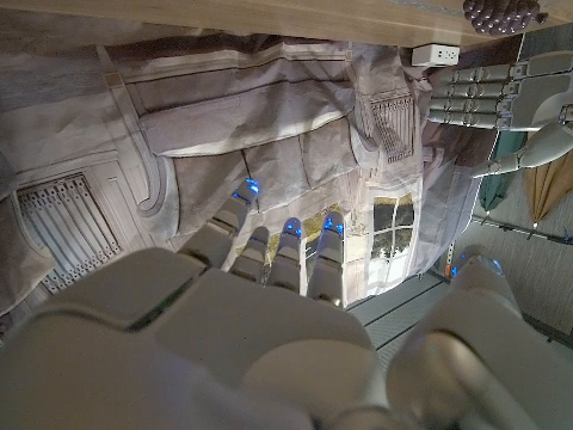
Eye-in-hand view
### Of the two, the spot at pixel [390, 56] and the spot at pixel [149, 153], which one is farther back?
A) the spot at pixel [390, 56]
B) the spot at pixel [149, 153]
A

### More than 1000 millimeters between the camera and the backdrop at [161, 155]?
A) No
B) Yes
A

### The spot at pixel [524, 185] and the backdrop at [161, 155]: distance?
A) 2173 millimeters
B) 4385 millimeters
A

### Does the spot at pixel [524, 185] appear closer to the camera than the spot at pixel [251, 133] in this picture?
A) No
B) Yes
A

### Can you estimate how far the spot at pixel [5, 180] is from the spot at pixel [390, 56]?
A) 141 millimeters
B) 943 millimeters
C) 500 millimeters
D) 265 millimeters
B

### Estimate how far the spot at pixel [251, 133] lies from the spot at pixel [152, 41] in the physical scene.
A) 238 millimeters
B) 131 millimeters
A

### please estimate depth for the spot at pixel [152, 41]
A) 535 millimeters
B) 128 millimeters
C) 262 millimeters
A

